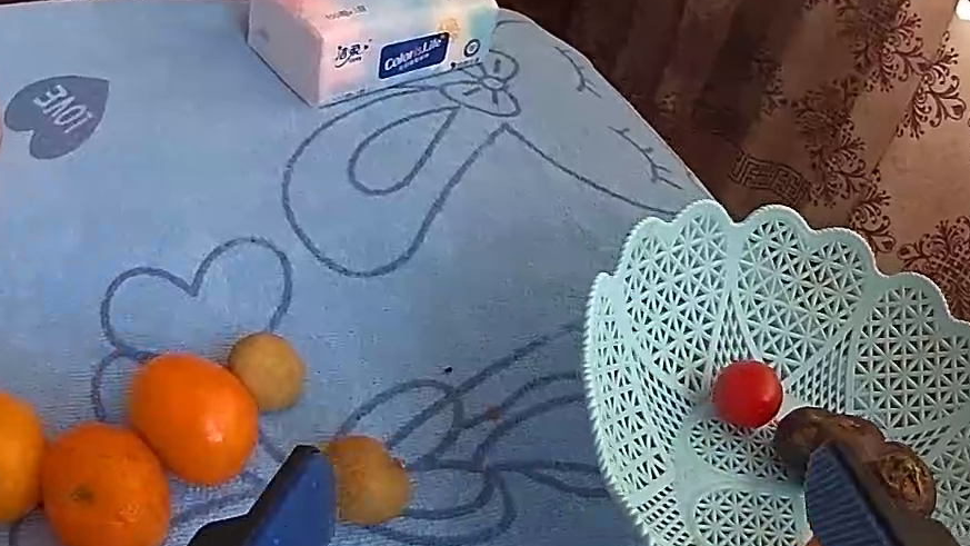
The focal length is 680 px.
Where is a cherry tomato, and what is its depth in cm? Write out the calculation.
Pixel: (747, 391)
Opposite edges: (737, 425), (758, 361)
Apparent span = √((758 − 737)² + (425 − 361)²) = 67 px
Physical span ≈ 2.5 cm
Depth = focal length × physical span ÷ apparent span = 680 × 2.5 ÷ 67 = 25.4 cm
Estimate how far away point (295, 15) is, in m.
0.323
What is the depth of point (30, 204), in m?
0.228
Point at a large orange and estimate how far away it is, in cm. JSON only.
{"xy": [191, 406], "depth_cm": 16.6}
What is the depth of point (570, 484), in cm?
22.3
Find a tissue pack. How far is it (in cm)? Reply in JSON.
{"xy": [340, 25], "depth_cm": 32.2}
